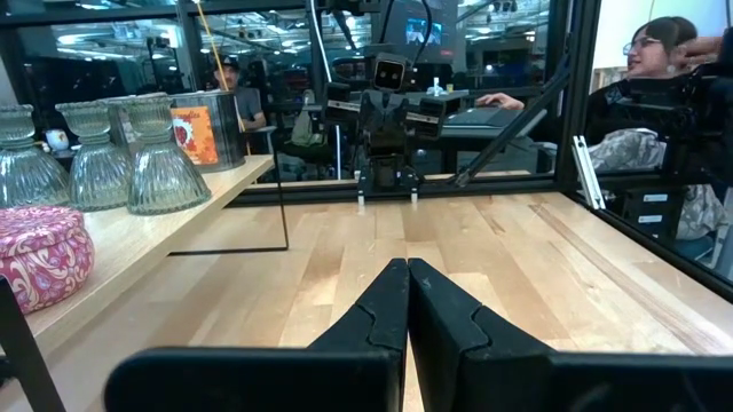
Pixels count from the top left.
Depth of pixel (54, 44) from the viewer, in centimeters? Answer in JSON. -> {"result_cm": 318.2}
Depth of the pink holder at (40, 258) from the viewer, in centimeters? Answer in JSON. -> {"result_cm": 16.7}
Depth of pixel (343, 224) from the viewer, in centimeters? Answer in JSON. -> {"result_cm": 65.4}
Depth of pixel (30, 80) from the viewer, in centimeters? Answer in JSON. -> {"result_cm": 320.6}
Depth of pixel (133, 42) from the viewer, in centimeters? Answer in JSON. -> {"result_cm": 322.9}
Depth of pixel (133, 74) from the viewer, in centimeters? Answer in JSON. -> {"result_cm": 330.7}
